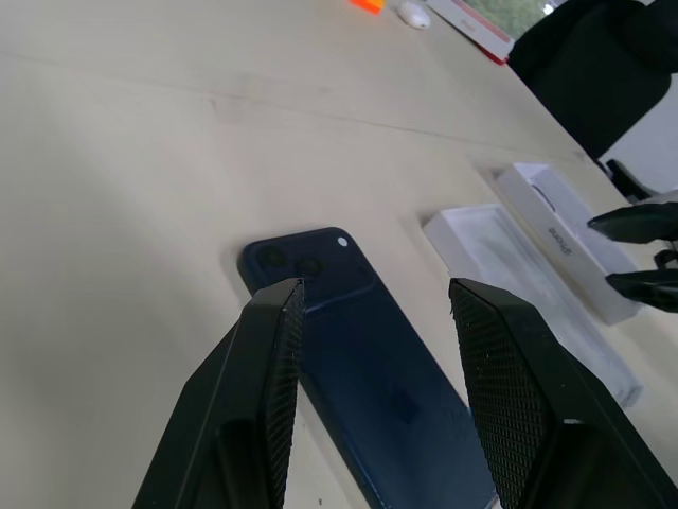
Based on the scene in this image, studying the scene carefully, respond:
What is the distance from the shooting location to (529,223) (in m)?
0.41

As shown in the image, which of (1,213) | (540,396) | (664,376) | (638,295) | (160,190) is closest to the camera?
(540,396)

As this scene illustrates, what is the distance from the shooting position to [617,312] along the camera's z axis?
0.37 metres

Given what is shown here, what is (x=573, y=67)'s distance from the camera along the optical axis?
37.50 inches

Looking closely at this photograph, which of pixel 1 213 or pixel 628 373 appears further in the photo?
pixel 628 373

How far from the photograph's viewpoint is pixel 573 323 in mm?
327

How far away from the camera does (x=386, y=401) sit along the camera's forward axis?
189mm

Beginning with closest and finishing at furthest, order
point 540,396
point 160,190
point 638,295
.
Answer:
point 540,396 → point 160,190 → point 638,295

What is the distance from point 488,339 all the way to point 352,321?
0.13m

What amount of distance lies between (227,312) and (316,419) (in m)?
0.06

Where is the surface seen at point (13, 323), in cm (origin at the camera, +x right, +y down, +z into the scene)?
(-10.5, 2.1, 13.2)

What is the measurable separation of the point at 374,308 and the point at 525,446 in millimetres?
155

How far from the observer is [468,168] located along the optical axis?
0.40 metres

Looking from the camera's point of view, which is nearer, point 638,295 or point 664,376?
point 638,295

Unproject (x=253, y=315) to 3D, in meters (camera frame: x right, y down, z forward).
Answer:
(-0.016, 0.011, 0.077)

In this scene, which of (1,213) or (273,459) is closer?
(273,459)

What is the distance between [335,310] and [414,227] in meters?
0.12

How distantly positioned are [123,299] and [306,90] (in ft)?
0.75

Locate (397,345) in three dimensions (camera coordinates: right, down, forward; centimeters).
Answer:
(3.0, 4.5, 21.3)

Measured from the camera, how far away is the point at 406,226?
289mm

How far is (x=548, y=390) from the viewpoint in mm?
62

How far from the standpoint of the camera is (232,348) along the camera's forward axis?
0.07 metres

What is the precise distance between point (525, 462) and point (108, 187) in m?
0.18
